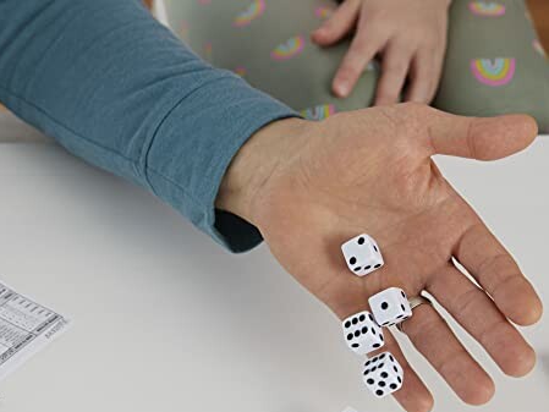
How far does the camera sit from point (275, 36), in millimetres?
947 mm

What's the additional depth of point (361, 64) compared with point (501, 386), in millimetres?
230 mm

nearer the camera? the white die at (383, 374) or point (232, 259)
the white die at (383, 374)

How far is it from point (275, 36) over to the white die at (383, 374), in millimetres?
378 mm

